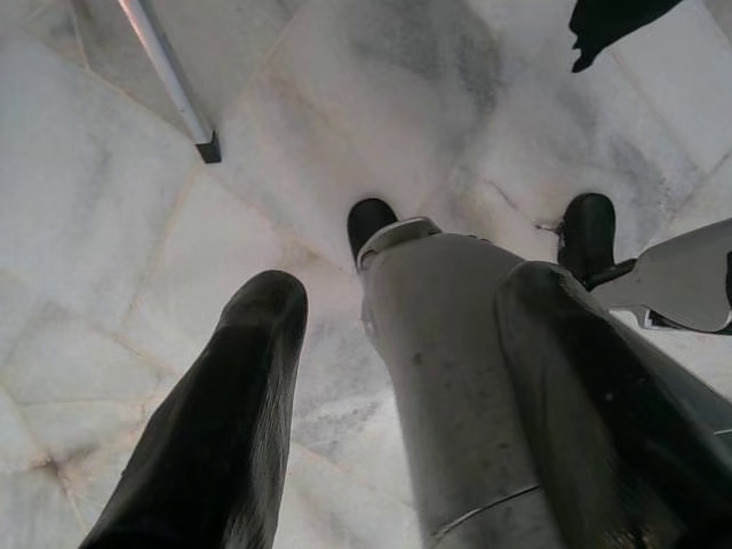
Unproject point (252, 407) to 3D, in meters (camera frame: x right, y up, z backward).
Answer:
(-0.015, -0.017, -0.061)

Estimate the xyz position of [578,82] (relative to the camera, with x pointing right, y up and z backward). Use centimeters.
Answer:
(26.3, 24.0, -57.4)

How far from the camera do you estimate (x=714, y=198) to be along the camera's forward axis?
1.974 feet

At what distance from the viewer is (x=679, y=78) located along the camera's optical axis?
22.70 inches

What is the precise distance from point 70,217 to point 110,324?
0.477ft

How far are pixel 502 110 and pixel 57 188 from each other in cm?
56.7

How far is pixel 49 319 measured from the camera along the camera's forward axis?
0.609 m

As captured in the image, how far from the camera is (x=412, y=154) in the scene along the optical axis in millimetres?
583

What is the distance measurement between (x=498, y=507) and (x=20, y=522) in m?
0.842

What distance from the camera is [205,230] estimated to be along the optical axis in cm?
59.1

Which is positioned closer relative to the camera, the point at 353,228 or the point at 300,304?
the point at 300,304

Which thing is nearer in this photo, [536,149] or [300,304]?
[300,304]

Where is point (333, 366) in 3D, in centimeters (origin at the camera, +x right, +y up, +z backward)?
(-4.5, -12.2, -62.2)

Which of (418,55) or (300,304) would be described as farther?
(418,55)

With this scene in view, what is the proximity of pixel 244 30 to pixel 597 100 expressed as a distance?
0.443 m

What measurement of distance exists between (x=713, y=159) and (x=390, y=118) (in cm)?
42.0

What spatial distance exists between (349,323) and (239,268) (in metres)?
0.159

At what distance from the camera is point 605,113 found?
58.1cm

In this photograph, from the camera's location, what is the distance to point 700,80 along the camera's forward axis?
22.75 inches

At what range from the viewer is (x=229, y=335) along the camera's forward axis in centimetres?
7.2

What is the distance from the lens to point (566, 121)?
0.581m
